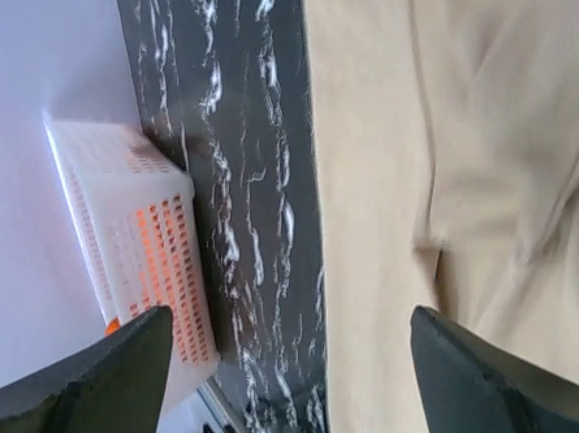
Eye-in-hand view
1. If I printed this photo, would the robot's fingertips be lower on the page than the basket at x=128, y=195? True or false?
True.
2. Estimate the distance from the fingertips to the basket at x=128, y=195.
0.353m.
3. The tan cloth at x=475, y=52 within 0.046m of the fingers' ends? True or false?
False.
